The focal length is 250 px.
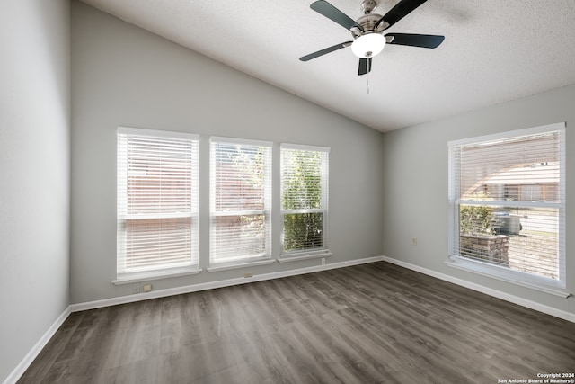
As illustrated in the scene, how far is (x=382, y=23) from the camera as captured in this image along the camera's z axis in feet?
6.63

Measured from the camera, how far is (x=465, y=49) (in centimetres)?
253

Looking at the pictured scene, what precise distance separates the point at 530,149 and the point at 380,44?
263 cm

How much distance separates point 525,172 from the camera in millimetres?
3174

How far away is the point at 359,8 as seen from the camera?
230cm

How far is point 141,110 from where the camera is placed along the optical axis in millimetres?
3266

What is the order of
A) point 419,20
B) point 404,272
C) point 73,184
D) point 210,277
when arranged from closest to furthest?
1. point 419,20
2. point 73,184
3. point 210,277
4. point 404,272

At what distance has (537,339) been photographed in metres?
2.41

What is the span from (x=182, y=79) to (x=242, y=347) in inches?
134

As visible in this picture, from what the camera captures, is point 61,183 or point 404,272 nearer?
point 61,183

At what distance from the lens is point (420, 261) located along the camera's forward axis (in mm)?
4438

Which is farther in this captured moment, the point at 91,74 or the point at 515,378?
the point at 91,74

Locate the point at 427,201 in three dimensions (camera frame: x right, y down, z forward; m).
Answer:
(2.41, 0.17, 4.32)

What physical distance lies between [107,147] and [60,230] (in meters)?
1.06

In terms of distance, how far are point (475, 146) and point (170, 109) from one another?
4405mm

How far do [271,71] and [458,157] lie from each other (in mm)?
3171

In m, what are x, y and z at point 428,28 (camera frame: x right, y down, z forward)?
(1.33, -1.55, 2.37)

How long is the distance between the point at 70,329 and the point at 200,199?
1.93 meters

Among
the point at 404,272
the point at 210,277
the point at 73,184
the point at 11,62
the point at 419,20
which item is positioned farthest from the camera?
the point at 404,272

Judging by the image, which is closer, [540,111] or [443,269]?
[540,111]

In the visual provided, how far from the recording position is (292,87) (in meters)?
4.07

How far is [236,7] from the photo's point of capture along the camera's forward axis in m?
2.57

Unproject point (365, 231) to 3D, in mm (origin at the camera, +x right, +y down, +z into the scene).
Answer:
(1552, 789, 4996)
